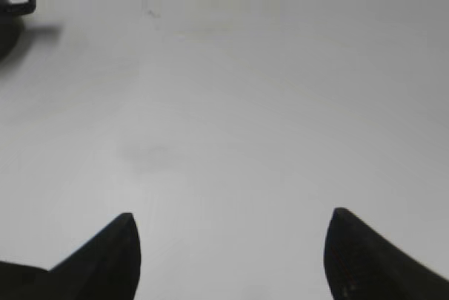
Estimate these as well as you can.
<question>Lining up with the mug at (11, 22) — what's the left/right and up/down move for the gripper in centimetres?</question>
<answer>Left by 21.0cm, up by 5.2cm</answer>
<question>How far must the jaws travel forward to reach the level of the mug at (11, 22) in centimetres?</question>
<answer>28.3cm</answer>
